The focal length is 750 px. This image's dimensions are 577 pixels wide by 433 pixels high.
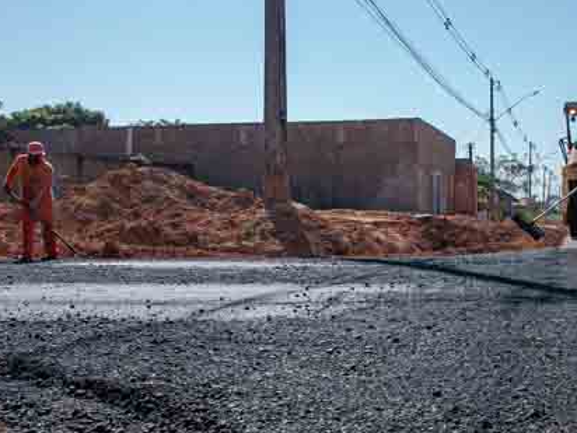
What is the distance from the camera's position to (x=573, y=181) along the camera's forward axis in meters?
13.6

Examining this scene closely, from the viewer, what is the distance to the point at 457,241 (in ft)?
45.0

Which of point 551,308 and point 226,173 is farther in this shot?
point 226,173

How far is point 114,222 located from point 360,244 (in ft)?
16.3

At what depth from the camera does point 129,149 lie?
31542mm

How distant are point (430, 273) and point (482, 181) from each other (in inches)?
2048

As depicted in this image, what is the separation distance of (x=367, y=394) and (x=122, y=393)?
861 millimetres

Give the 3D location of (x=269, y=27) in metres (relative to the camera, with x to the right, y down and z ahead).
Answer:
(-0.29, -3.13, 12.58)

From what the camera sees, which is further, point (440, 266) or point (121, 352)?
point (440, 266)

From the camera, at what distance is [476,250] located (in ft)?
37.3

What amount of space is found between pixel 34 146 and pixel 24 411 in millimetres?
8160

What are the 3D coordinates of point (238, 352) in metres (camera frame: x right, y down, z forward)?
(-0.21, 0.59, 3.35)

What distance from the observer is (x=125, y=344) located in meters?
3.60

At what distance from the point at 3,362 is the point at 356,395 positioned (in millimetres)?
1555

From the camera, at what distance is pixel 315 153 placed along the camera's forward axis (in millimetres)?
29057

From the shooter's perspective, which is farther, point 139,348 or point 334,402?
point 139,348

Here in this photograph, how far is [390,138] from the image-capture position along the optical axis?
28.2 meters

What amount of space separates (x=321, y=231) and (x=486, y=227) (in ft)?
14.4

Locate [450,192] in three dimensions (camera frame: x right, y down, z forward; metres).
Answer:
(7.63, -1.12, 34.85)

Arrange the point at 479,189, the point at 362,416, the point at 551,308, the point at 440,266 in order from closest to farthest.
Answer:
the point at 362,416, the point at 551,308, the point at 440,266, the point at 479,189

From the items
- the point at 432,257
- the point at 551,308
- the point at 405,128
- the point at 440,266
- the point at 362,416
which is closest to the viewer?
the point at 362,416

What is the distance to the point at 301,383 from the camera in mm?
2793

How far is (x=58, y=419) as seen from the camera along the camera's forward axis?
251cm
